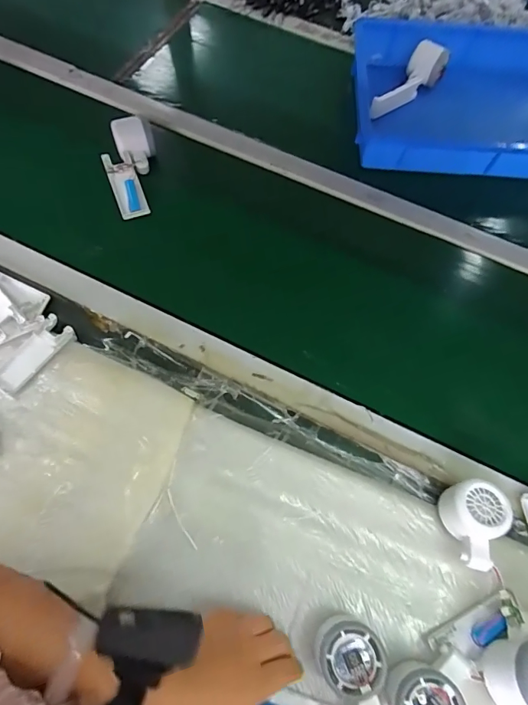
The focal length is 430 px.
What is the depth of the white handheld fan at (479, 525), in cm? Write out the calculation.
Edge pixels: (477, 479), (478, 571)
Actual size ≈ 9.6 cm
Size in the image = sqrt((478 - 477)^2 + (571 - 479)^2) = 92 px
Depth = focal length * actual size / size in the image = 430 * 9.6 / 92 = 44.9 cm
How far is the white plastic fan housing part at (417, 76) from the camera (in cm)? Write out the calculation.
Edge pixels: (437, 43), (374, 120)
Actual size ≈ 17.2 cm
Size in the image = sqrt((437 - 374)^2 + (120 - 43)^2) = 99 px
Depth = focal length * actual size / size in the image = 430 * 17.2 / 99 = 74.7 cm
